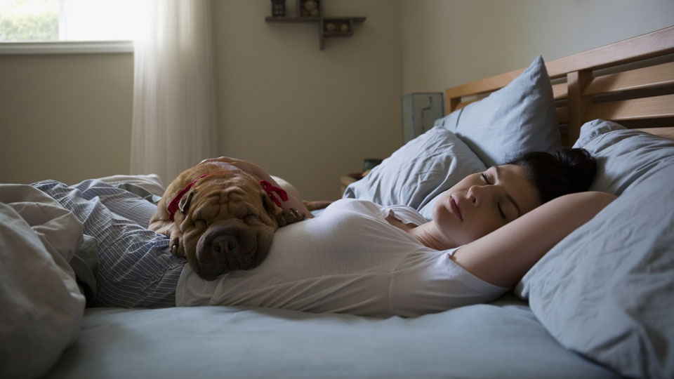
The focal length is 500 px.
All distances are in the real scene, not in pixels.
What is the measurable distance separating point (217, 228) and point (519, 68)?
1674 millimetres

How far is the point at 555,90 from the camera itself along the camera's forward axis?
1.83 meters

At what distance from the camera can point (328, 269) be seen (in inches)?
39.8

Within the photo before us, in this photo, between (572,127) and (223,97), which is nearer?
(572,127)

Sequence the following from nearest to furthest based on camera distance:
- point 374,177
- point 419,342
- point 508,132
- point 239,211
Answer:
point 419,342 < point 239,211 < point 508,132 < point 374,177

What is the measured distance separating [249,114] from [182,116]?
503 mm

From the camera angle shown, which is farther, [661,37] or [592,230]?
[661,37]

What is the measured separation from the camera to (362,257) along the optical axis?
1021mm

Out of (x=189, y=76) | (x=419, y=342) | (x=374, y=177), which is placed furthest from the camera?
(x=189, y=76)

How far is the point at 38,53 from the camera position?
3574 mm

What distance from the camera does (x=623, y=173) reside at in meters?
1.08

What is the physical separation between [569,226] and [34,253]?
35.9 inches

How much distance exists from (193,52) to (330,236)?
9.82 ft

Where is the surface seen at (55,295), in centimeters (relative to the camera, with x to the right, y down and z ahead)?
(-42, 16, 75)

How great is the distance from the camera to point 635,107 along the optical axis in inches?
55.9

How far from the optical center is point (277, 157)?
3.90 meters

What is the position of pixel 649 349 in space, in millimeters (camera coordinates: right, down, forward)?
(389, 200, 623)

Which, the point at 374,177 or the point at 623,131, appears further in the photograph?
the point at 374,177

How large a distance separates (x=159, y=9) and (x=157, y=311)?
3.17 meters

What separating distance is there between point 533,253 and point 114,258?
2.90ft

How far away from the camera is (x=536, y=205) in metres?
1.18

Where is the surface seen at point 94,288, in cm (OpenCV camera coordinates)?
(-51, 21, 105)

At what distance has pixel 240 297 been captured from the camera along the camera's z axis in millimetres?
1012
